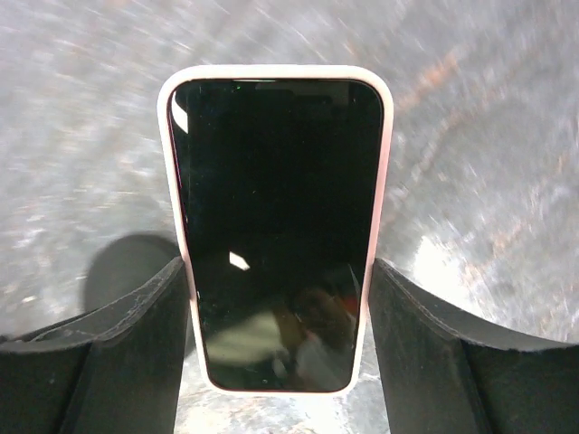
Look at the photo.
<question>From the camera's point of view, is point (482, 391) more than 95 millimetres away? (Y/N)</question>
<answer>N</answer>
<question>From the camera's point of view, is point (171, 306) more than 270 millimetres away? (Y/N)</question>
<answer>N</answer>
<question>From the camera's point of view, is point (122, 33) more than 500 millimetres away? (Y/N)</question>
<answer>N</answer>
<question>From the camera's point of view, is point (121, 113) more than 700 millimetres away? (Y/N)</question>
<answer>N</answer>
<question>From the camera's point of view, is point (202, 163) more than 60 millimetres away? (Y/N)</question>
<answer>Y</answer>
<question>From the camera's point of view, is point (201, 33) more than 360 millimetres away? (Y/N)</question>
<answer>N</answer>
